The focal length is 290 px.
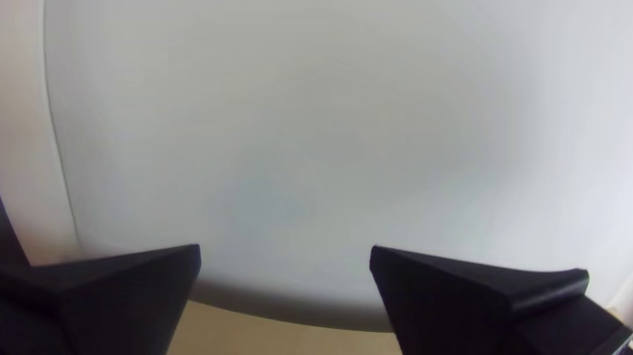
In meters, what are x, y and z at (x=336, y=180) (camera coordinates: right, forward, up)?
(0.030, 0.441, -0.004)

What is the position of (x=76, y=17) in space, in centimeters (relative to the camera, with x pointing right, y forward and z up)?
(-42.9, 34.0, 30.1)

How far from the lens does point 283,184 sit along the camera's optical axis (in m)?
0.451

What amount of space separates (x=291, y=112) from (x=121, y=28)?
1.044 feet

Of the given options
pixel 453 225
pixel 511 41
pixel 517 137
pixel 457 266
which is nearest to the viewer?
pixel 457 266

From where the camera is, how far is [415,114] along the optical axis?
1.279ft

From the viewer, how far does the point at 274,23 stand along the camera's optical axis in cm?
34.8

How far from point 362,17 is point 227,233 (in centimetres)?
41.5

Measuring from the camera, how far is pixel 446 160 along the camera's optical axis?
0.416 m

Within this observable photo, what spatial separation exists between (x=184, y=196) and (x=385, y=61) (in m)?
0.392

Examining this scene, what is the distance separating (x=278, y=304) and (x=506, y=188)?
0.495 metres

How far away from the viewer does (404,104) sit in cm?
38.5

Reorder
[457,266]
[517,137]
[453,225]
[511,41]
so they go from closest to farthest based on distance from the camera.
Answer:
[457,266] < [511,41] < [517,137] < [453,225]

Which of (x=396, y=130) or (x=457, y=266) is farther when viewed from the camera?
(x=396, y=130)

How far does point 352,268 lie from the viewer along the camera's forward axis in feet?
1.685

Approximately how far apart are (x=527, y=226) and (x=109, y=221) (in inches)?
34.47

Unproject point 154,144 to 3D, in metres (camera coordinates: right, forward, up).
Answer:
(-0.271, 0.438, 0.056)

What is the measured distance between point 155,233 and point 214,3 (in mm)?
444

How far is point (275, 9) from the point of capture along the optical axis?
340mm

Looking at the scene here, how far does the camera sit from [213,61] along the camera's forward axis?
0.374 m

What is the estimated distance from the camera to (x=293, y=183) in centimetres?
44.8

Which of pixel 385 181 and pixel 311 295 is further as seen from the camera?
pixel 311 295

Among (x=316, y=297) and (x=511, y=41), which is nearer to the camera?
(x=511, y=41)
